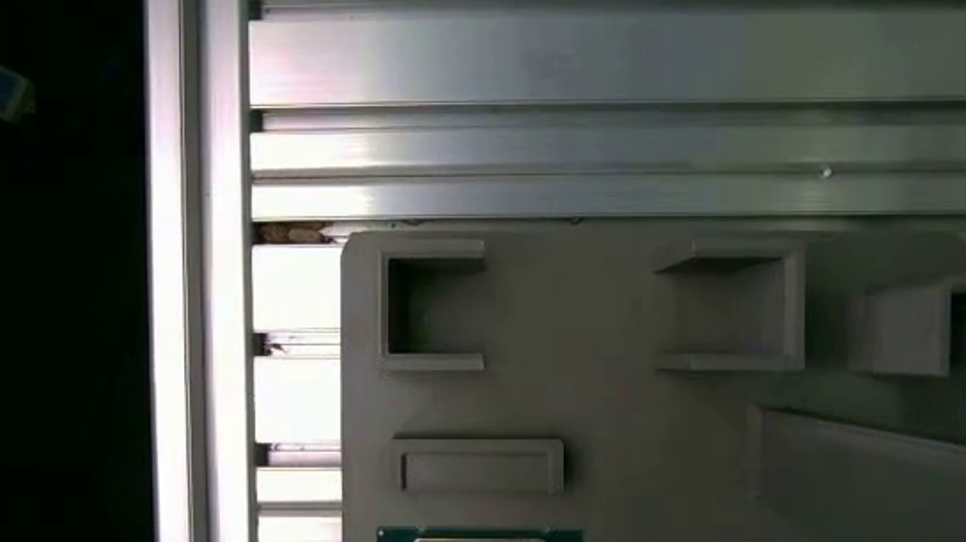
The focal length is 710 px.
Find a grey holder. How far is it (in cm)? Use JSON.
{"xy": [738, 319], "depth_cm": 23.7}
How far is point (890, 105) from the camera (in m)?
0.244
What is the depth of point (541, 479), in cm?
23.4
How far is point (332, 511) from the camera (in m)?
0.253
